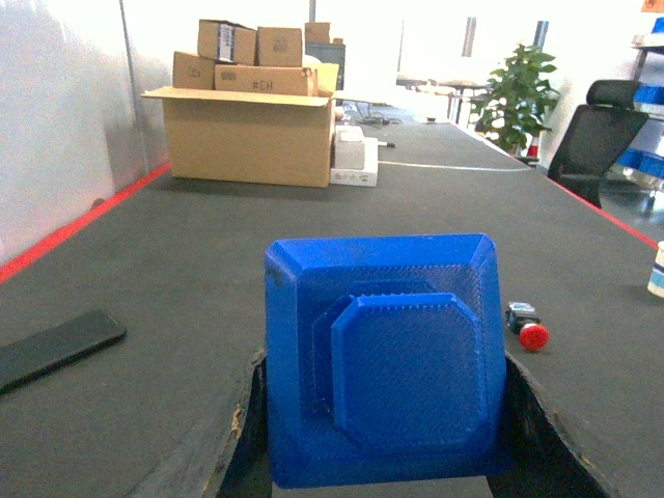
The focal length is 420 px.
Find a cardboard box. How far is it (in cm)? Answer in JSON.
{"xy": [229, 42], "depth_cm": 111.5}
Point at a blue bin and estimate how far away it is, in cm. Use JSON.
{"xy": [386, 348], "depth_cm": 7.0}
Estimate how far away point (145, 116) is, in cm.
123.1
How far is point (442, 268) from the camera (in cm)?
7.7
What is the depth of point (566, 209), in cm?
118.3
